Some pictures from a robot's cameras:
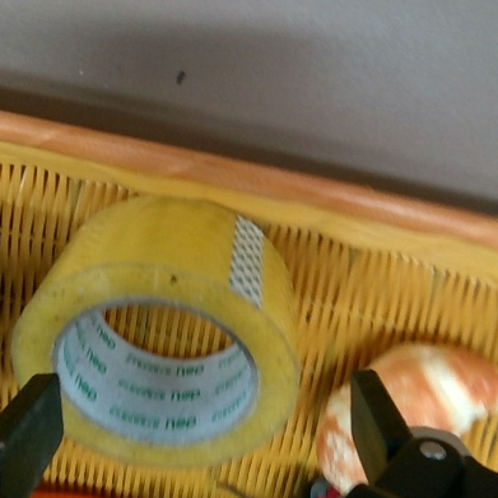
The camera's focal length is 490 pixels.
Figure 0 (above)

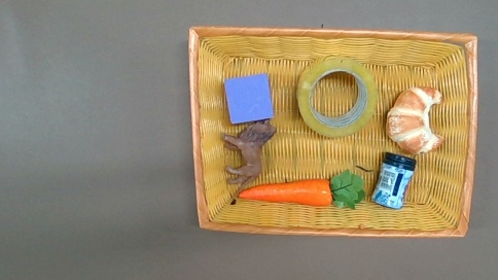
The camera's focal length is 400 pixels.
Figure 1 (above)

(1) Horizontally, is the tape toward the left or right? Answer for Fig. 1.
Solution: right
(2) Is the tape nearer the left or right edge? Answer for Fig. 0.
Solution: left
